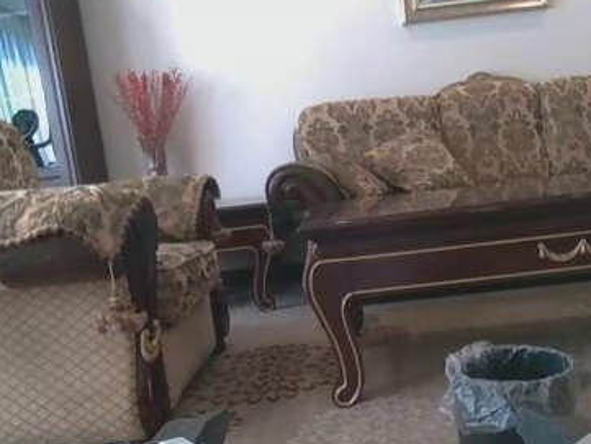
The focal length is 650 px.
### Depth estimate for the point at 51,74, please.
Approx. 132.2 inches.

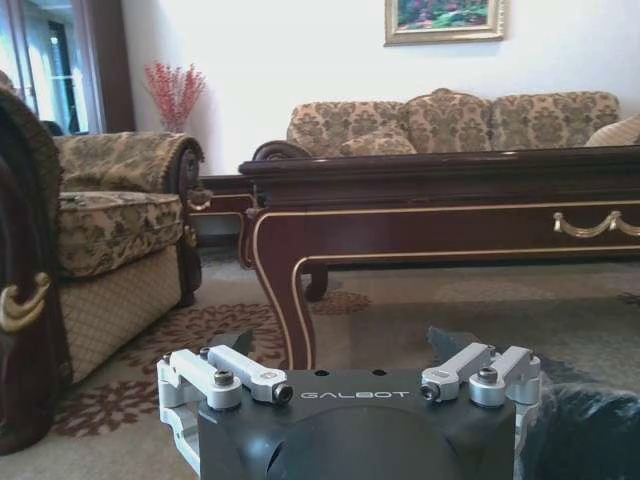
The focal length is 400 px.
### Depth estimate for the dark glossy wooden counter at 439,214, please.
Approx. 30.7 inches.

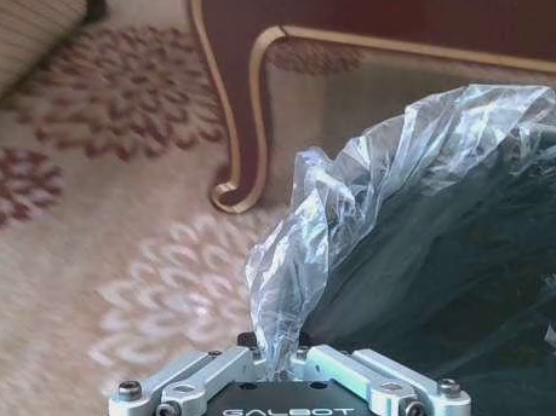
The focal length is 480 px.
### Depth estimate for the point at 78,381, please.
Approx. 21.3 inches.

